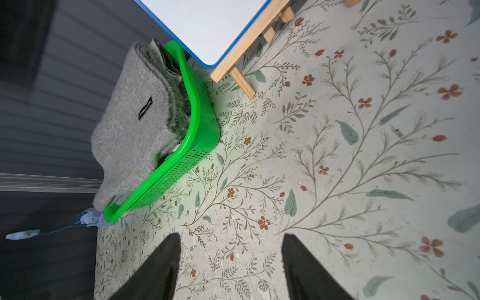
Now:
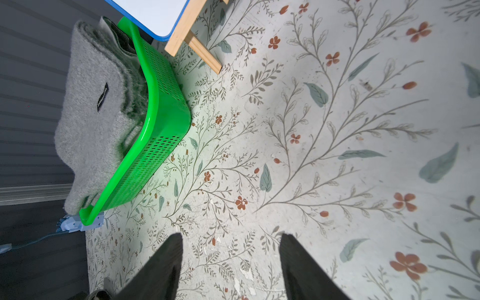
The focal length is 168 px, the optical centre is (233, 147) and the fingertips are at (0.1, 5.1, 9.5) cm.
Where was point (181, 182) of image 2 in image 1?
[204, 193]
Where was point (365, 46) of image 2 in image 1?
[397, 97]
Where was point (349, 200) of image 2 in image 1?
[375, 237]
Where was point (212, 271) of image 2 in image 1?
[227, 286]
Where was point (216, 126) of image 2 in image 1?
[245, 146]
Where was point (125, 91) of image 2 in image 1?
[170, 107]
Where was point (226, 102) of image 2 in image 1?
[256, 126]
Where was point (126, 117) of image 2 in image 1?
[170, 131]
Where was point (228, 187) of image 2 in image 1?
[251, 206]
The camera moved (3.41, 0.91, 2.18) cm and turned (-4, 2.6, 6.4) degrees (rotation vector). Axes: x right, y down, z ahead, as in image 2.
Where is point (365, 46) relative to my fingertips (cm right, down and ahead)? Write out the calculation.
Same point in image 1: (397, 97)
Lens distortion: small, but non-square pixels can throw off triangulation
Depth by eye ≈ 16.9 cm
Right of the camera ≈ 13.3 cm
Down from the camera ≈ -9.5 cm
From the fingertips = (right, down, depth) - fingertips = (13.3, -9.5, 16.9) - (0.1, 5.1, 9.5) = (13.2, -14.6, 7.4) cm
Between the fingers? no
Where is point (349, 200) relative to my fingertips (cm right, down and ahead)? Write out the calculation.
Same point in image 1: (375, 237)
Lens distortion: small
Corrected for the turn = (375, 237) rotated by (4, -2.6, -6.4) degrees = (366, 205)
Shift in x = 366 - 349 = 17 px
Pixels from centre = 366 - 233 = 133 px
Depth = (focal length × move right - pixels from centre × move ahead) / shift = (168 × 3.41 - 133 × 2.18) / 17 = (572.88 - 289.94) / 17 = 282.94 / 17 = 16.6 cm
Right of the camera ≈ 11.5 cm
Down from the camera ≈ 4.9 cm
From the fingertips = (right, down, depth) - fingertips = (11.5, 4.9, 16.6) - (0.1, 5.1, 9.5) = (11.4, -0.2, 7.1) cm
Between the fingers? no
